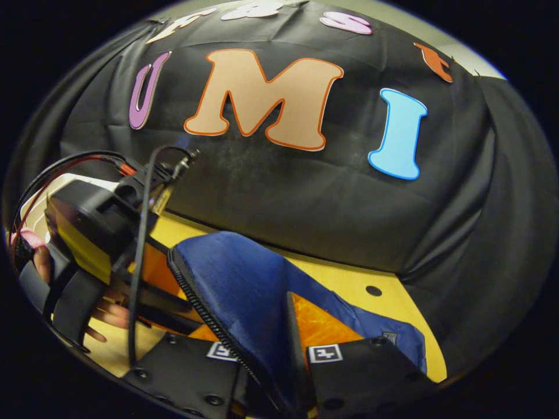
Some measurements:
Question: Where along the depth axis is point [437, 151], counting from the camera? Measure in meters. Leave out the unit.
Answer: 0.379

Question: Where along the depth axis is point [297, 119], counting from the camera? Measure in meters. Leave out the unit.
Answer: 0.401

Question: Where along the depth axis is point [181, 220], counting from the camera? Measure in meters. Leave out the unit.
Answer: 0.569

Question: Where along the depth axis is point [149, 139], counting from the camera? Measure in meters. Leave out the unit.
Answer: 0.432

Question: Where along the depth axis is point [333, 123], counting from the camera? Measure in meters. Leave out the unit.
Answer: 0.401

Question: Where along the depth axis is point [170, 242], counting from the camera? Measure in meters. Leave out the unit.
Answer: 0.424

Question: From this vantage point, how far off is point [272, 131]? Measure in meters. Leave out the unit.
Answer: 0.415

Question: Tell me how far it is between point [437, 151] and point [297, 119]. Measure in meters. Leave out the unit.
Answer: 0.426

